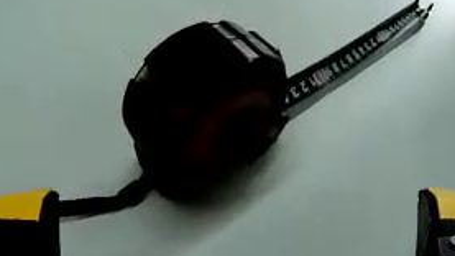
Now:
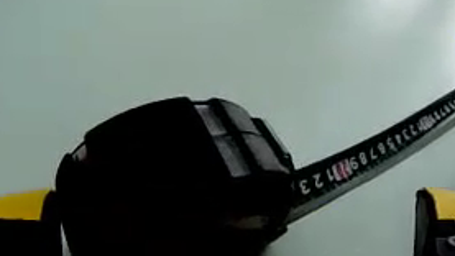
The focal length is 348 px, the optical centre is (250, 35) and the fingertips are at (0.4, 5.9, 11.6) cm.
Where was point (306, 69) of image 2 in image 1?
[277, 10]
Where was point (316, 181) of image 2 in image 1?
[302, 87]
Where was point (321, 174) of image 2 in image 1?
[305, 81]
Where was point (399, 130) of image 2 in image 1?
[361, 43]
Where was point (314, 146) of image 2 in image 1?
[296, 62]
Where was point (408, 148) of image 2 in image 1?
[371, 56]
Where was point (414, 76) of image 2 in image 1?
[370, 1]
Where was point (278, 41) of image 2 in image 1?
out of view
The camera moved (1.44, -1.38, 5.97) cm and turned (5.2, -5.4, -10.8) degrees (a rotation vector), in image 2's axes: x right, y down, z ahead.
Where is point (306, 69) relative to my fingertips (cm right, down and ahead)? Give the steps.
In image 1: (277, 10)
Lens distortion: small
Without the rotation = (277, 10) rotated by (-5.2, 5.4, 10.8) degrees = (311, 50)
Shift in y = 50 - 69 = -19 px
Pixels from centre = 50 - 35 = 15 px
Depth = (focal length · move down - pixels from centre · move ahead) / shift = (348 · (-1.38) - 15 · 5.97) / (-19) = (-480.24 - 89.55) / (-19) = -569.79 / (-19) = 30.0 cm
Right of the camera = (x - centre x) · depth / focal length = (306 - 250) · 30.0 / 348 = 4.8 cm
Down from the camera = (y - centre y) · depth / focal length = (69 - 35) · 30.0 / 348 = 2.9 cm
Offset = (right, down, depth) - fingertips = (4.8, 2.9, 30.0) - (0.4, 5.9, 11.6) = (4.4, -3.0, 18.4) cm
Would closing now pinch that exact spot? no
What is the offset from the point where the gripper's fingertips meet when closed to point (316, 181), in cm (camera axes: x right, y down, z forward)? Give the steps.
In image 1: (302, 87)
Lens distortion: too large to triangulate
Depth by eye ≈ 18.3 cm
Right of the camera ≈ 3.7 cm
Down from the camera ≈ 8.3 cm
Offset = (right, down, depth) - fingertips = (3.7, 8.3, 18.3) - (0.4, 5.9, 11.6) = (3.3, 2.4, 6.7) cm
Would closing now pinch that exact spot? no
